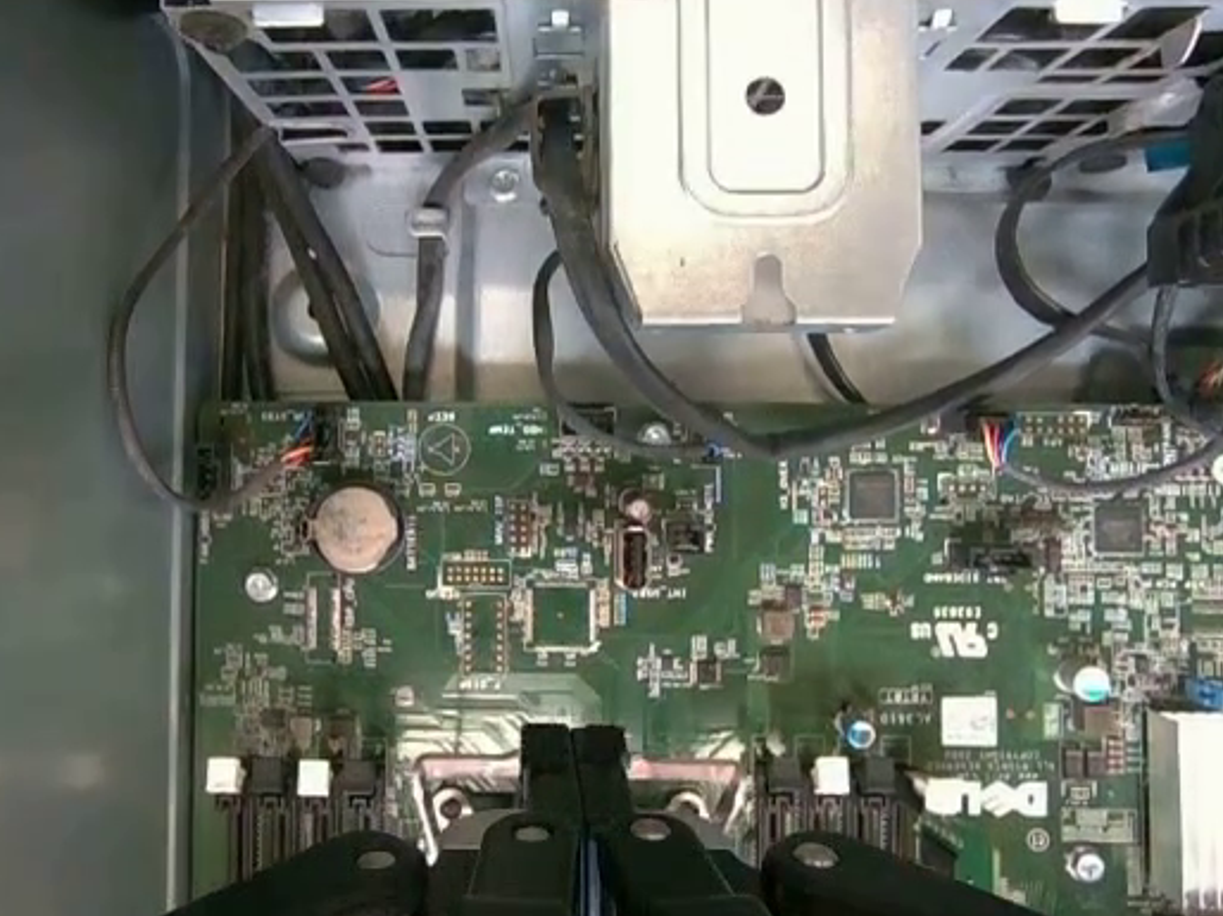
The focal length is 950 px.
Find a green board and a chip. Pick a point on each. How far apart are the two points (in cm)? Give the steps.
Green board: pixel (891, 588), depth: about 22.3 cm
Chip: pixel (869, 486), depth: about 22.4 cm
Gap across the image: about 2.5 cm
Depth gap = 22.4 - 22.3 = 0.1 cm
Total distance = sqrt(gap across the image^2 + depth gap^2) = sqrt(2.5^2 + 0.1^2) = 2.5 cm
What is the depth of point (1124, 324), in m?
0.223
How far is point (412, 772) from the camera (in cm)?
22.4
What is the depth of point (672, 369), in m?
0.239
